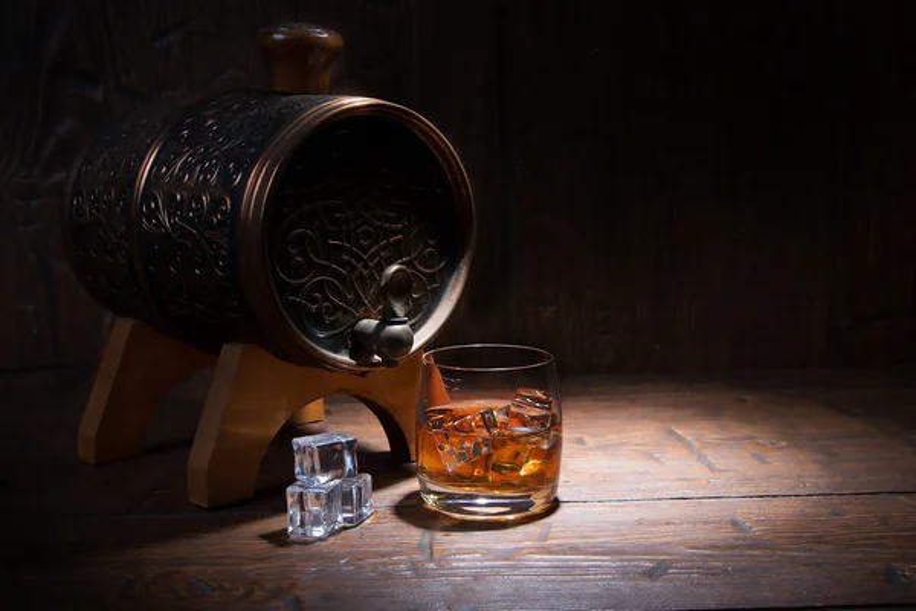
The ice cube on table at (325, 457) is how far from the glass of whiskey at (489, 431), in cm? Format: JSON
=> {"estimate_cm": 9.1}
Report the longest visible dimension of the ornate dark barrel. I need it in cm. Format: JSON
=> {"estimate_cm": 23.4}
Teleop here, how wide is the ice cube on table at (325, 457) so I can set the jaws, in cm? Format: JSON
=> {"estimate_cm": 2.6}
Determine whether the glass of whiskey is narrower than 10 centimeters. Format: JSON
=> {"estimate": true}
